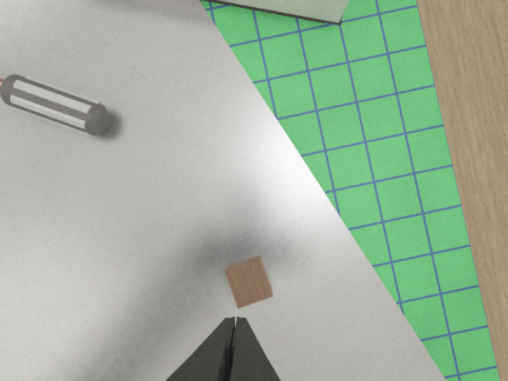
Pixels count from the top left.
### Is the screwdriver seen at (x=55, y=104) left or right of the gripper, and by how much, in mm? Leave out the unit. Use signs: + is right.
-108

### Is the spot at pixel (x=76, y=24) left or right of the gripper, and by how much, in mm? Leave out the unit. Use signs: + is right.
-108

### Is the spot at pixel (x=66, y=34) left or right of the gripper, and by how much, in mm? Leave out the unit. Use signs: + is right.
-114

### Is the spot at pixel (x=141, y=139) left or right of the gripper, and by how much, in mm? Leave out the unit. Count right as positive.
-65

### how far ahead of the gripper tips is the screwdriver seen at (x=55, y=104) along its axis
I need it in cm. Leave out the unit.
3.3

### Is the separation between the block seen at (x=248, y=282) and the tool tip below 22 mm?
Nope.

